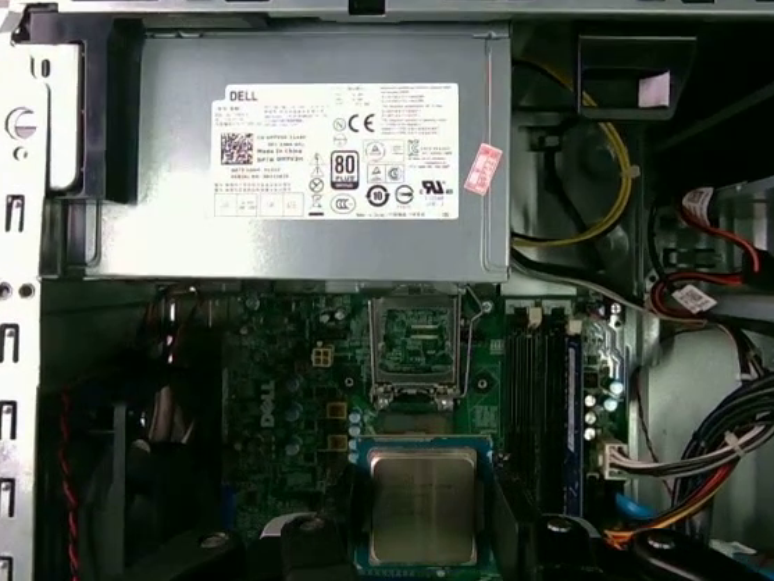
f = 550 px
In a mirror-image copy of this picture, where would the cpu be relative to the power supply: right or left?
left
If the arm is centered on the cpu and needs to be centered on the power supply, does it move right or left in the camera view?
left
